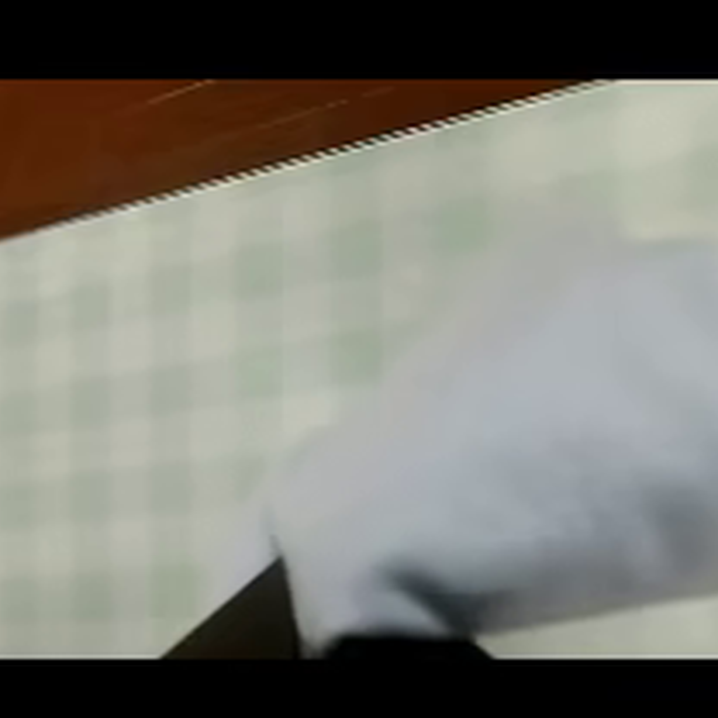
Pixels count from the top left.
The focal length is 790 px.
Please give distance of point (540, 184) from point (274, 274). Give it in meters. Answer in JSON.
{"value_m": 0.202}

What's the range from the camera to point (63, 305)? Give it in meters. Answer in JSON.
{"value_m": 0.677}

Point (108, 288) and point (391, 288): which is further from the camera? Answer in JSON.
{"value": "point (108, 288)"}

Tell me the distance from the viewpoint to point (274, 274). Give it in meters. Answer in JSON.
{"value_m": 0.605}

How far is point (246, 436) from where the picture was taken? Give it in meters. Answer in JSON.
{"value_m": 0.594}

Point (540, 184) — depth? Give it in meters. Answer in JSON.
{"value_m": 0.540}

